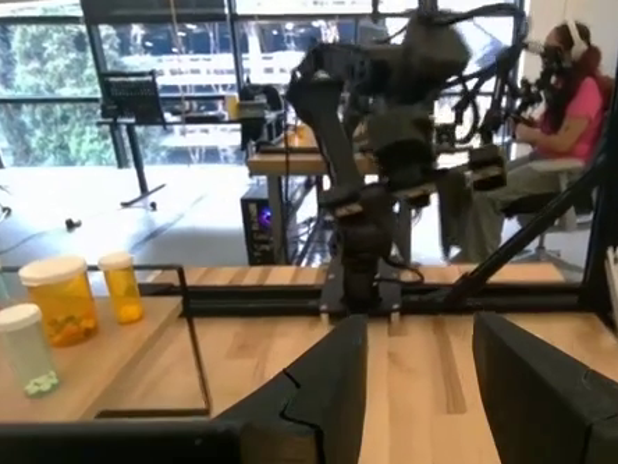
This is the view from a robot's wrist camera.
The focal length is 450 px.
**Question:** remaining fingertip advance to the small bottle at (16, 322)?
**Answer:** ~16 cm.

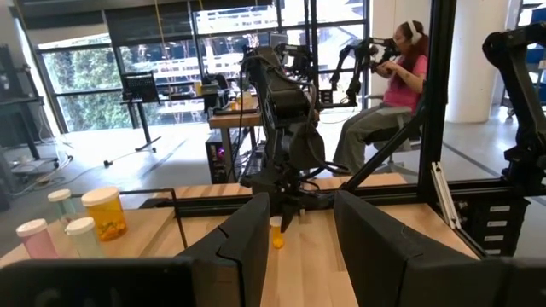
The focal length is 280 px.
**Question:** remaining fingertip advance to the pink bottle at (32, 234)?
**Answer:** ~17 cm.

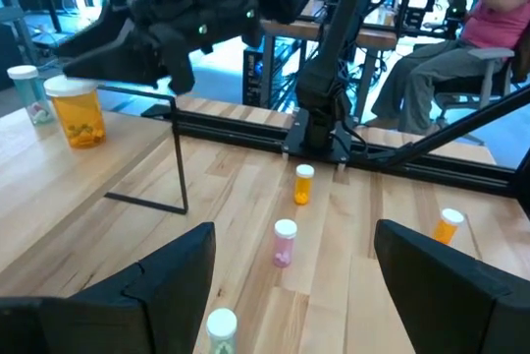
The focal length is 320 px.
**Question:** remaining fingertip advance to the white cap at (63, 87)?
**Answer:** ~22 cm.

